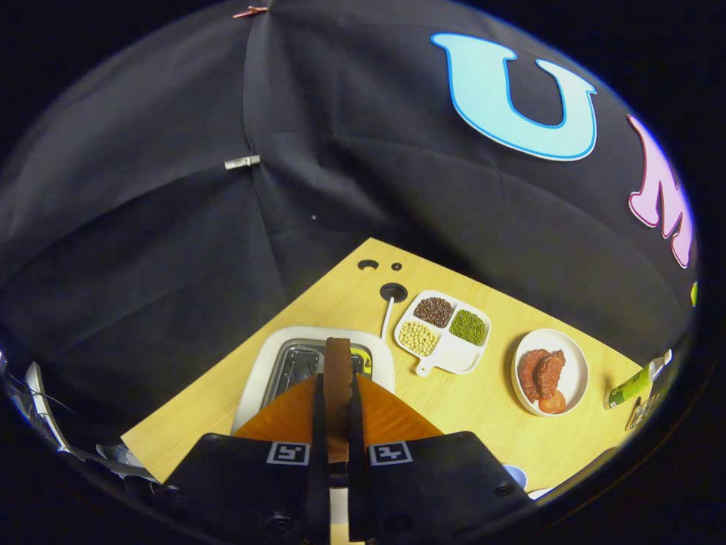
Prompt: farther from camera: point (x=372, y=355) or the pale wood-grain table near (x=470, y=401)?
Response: the pale wood-grain table near (x=470, y=401)

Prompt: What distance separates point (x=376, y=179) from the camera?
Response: approx. 57 cm

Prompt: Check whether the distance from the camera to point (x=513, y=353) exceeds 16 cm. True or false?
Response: true

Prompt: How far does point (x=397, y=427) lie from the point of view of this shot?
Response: approx. 8 cm

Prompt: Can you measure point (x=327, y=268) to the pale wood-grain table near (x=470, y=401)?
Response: approx. 64 cm

